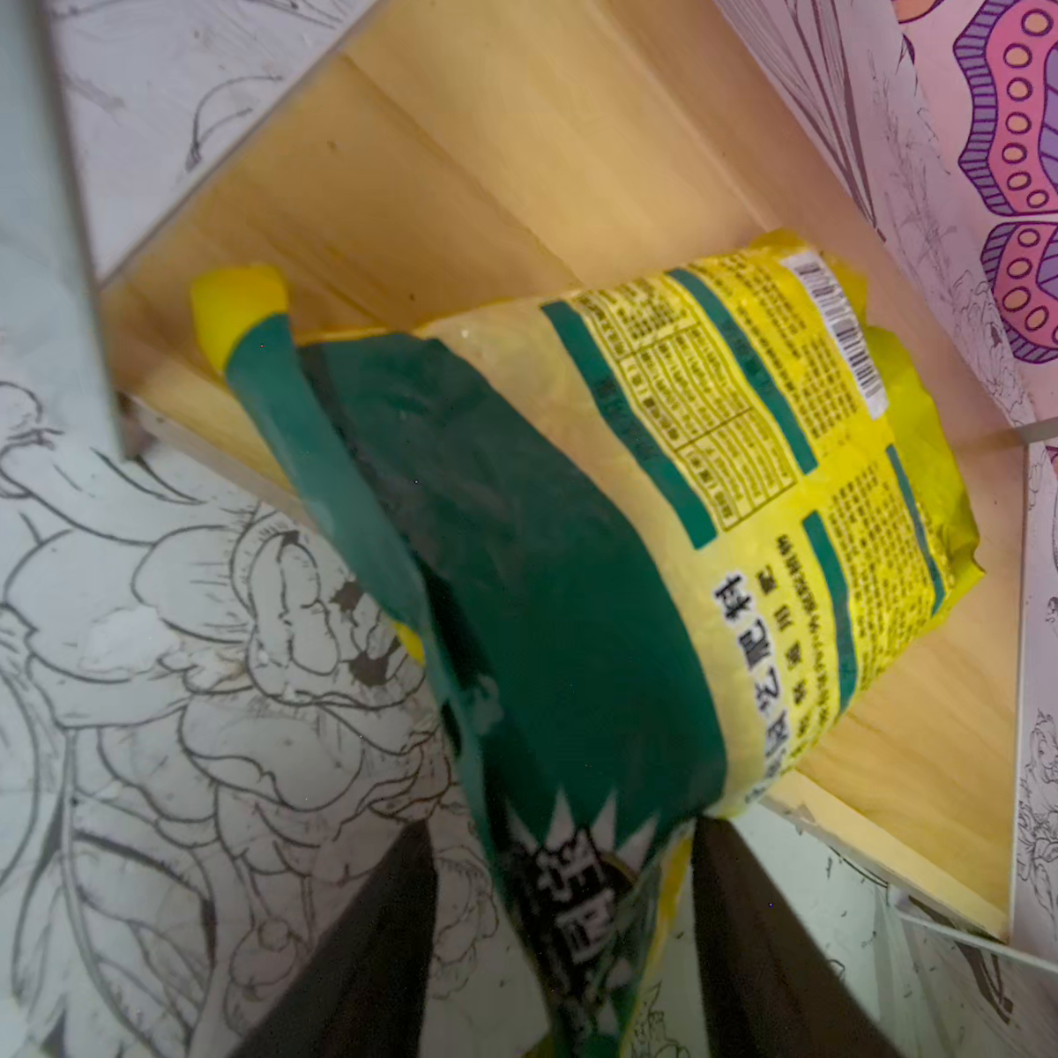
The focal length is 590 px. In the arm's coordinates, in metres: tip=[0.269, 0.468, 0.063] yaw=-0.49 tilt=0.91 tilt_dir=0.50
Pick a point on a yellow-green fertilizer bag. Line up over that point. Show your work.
Yellow-green fertilizer bag: at (658, 420)
Where the gripper would land: (444, 806)
Error right in the image: about 0.007 m
Error up in the image: about 0.066 m
Image right, in the arm's axes = (cos(yaw), sin(yaw)) = (cos(-0.49), sin(-0.49)) = (0.882, -0.471)
Image up, in the arm's axes = (-sin(yaw), cos(yaw)) = (0.471, 0.882)
Move = error right * image right + error up * image up = 0.007 * (0.882, -0.471) + 0.066 * (0.471, 0.882) = (0.037, 0.055) m
Target = tip + move = (0.269, 0.468) + (0.037, 0.055) = (0.306, 0.523) m
Distance to move = sqrt(0.037^2 + 0.055^2) = 0.066 m
Lined up already (within 0.02 m)? 0.066 >= 0.02, so no
